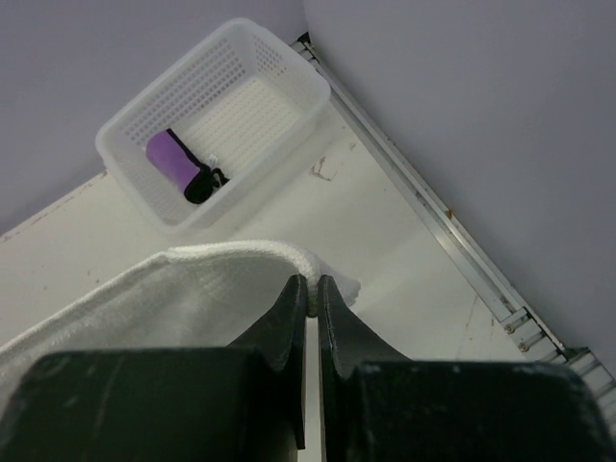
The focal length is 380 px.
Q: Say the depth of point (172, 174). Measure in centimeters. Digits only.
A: 65.7
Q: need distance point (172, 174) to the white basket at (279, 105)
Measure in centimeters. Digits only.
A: 23.3
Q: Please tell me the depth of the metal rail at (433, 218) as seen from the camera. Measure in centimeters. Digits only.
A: 61.7
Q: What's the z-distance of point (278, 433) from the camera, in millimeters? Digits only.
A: 60
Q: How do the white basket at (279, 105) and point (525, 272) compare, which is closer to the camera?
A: point (525, 272)
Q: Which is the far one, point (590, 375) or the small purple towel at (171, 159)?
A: small purple towel at (171, 159)
